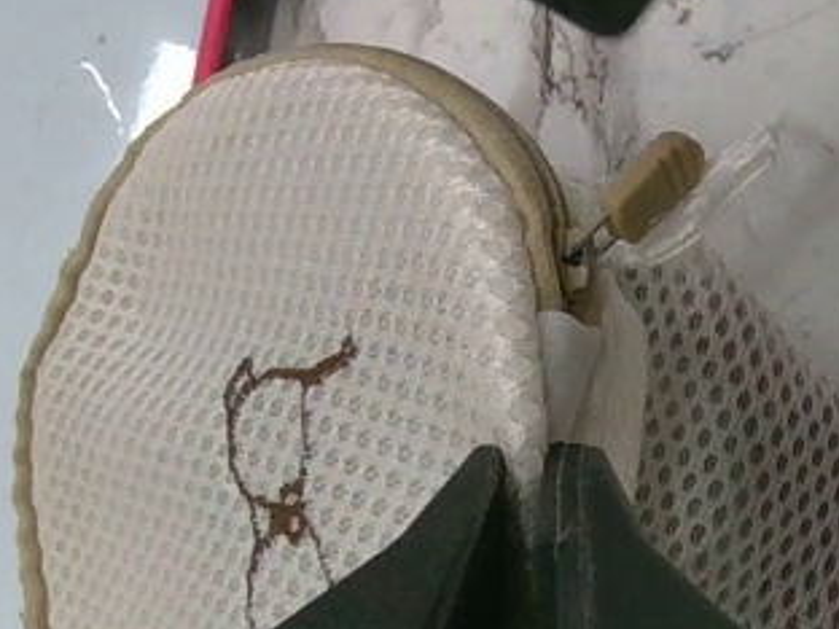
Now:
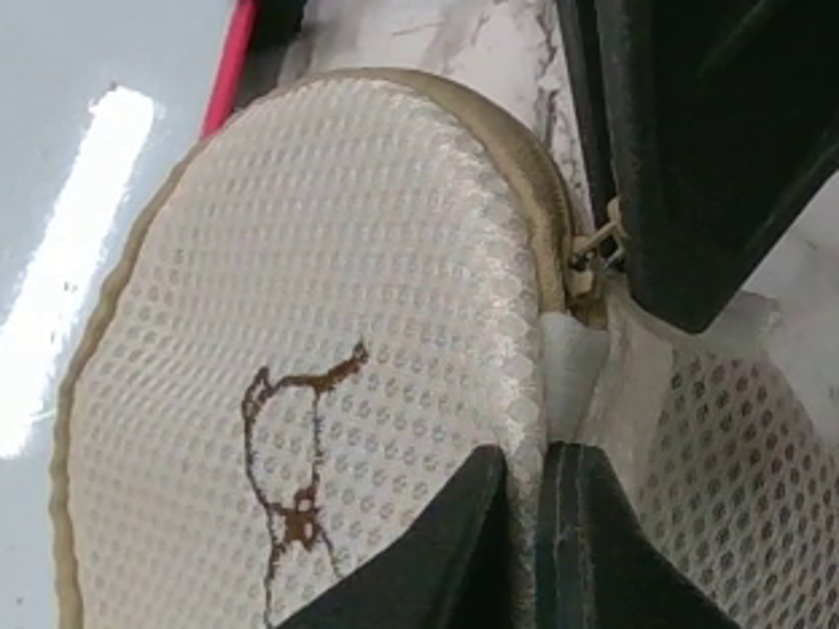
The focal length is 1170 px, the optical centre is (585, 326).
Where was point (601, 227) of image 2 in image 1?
moved
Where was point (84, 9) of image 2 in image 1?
out of view
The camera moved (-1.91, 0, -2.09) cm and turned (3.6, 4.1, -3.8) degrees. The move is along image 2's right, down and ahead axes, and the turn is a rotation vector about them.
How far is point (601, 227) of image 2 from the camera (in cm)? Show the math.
Same point in image 1: it moved, so can't triangulate
Depth by eye ≈ 15.8 cm
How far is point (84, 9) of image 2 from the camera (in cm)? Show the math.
Same point in image 1: out of view, so can't triangulate
Depth by eye ≈ 40.1 cm
